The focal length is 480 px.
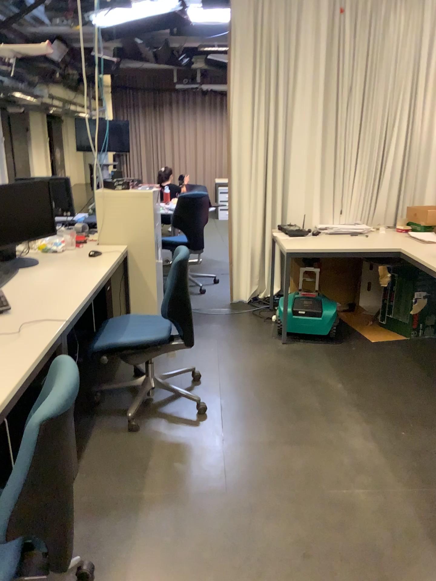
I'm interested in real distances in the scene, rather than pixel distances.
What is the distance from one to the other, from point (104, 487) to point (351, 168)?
329 cm

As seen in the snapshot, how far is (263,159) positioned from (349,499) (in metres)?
2.91

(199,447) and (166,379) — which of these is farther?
(166,379)

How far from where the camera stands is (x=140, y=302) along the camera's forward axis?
3.67 m

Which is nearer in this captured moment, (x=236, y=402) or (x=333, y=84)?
(x=236, y=402)

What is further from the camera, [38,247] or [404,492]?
[38,247]

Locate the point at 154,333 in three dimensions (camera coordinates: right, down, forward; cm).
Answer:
(-35, 24, 264)

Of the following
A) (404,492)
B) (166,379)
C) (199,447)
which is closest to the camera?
(404,492)

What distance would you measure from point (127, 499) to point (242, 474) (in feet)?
1.72

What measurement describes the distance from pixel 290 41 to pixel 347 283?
2106 millimetres

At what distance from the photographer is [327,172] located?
4.23 m

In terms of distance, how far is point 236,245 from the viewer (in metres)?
4.36

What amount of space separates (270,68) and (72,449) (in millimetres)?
3282

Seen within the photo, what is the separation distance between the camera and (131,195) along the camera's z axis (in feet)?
11.3

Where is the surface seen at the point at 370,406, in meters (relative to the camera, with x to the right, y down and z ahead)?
(0.87, 0.67, 2.77)

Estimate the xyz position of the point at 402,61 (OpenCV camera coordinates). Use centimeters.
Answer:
(150, -186, 397)

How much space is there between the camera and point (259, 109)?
4.04m

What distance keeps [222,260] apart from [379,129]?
1.85m

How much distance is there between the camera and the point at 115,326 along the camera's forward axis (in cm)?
275

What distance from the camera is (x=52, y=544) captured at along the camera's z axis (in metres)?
1.29

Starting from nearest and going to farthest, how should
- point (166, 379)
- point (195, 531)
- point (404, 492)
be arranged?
point (195, 531), point (404, 492), point (166, 379)

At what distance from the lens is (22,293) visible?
2.45 meters

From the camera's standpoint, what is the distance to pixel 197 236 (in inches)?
186
